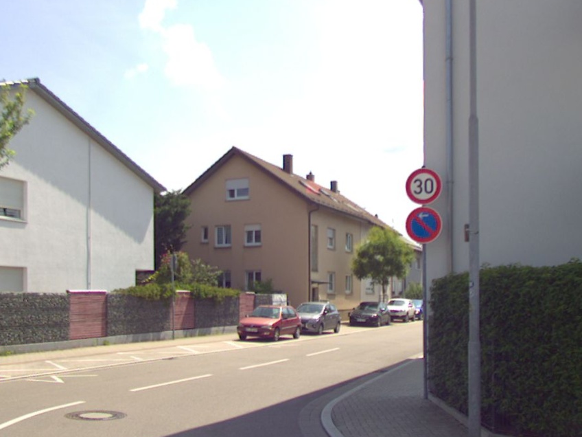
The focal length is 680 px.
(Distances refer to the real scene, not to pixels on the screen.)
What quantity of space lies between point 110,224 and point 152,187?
3.35 metres

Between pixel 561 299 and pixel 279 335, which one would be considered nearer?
pixel 561 299

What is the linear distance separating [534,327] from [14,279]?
19.3 metres

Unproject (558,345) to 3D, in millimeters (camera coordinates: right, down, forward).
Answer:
(2847, 1325, 7332)

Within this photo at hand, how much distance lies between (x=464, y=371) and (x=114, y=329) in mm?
16074

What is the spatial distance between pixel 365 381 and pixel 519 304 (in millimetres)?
7676

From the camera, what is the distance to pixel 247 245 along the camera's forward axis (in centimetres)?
4186

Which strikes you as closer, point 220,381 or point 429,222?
point 429,222

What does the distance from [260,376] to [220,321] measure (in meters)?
14.9

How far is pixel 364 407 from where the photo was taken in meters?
10.8

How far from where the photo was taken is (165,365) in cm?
1760

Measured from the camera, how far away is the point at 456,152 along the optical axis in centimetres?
1167

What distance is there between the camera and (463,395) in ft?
30.0

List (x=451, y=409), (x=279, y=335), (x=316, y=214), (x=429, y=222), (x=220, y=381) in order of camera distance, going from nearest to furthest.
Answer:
(x=451, y=409) → (x=429, y=222) → (x=220, y=381) → (x=279, y=335) → (x=316, y=214)

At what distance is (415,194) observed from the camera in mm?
11501

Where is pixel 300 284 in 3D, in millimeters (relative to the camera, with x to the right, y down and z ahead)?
(526, 3809, 40079)

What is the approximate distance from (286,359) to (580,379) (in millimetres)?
13126

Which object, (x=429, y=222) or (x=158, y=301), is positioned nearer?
(x=429, y=222)

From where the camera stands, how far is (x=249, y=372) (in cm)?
1583

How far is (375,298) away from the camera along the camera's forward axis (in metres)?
53.7

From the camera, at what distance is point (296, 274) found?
40249mm

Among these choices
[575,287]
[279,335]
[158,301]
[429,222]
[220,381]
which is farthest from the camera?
[279,335]

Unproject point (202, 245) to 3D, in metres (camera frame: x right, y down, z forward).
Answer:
(-5.60, 1.68, 42.83)
